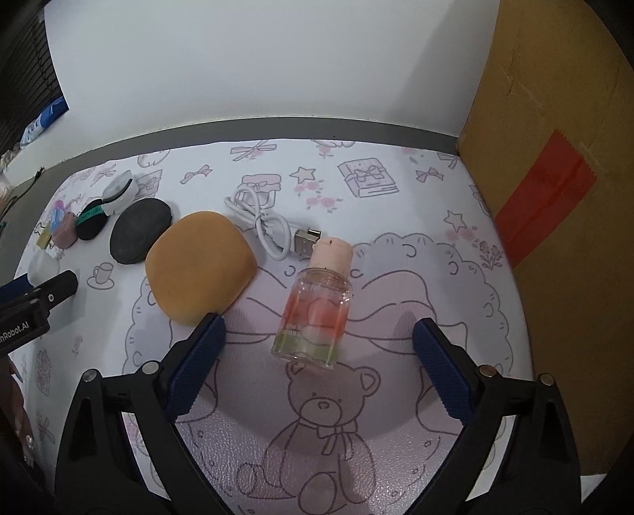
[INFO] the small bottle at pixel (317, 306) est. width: 28 mm
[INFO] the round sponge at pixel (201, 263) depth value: 116 mm
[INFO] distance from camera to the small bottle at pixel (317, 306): 105 mm
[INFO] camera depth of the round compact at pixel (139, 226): 136 mm
